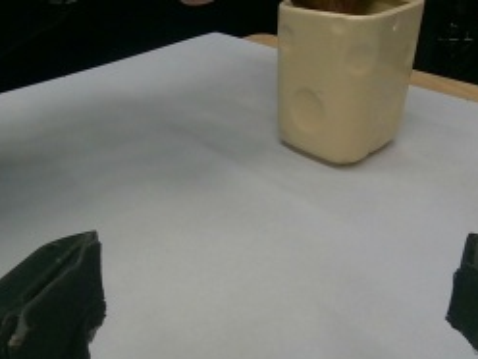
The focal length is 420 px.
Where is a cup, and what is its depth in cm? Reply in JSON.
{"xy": [347, 78], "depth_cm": 27.8}
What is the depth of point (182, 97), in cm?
45.8
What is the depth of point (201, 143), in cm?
37.2
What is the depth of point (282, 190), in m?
0.308
